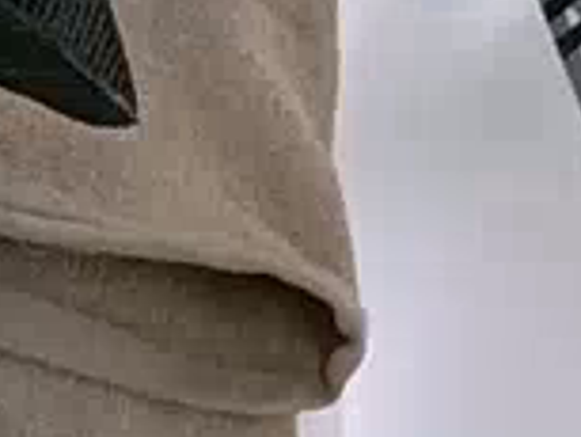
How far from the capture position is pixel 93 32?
0.608ft

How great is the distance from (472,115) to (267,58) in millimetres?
231

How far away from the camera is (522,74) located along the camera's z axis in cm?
65.6

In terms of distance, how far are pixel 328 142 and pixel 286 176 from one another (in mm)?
57

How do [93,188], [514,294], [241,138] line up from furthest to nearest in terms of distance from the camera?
[514,294] > [241,138] > [93,188]

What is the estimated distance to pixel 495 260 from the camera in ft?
1.424

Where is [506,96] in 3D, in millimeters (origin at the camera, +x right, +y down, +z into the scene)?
(160, -90, 599)

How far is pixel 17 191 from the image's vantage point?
238 millimetres

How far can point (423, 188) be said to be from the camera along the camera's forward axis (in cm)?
42.9

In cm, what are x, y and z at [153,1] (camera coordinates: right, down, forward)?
(-4.8, -7.9, 32.8)

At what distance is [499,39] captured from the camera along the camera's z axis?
2.205 feet

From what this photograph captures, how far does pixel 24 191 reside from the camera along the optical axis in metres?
0.240

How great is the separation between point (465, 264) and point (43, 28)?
0.922ft

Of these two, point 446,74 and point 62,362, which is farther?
point 446,74

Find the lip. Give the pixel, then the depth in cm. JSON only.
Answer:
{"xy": [279, 385], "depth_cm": 25.4}

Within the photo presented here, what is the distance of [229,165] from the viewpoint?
300mm

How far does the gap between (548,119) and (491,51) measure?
0.228 feet

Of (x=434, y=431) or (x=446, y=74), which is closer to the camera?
(x=434, y=431)
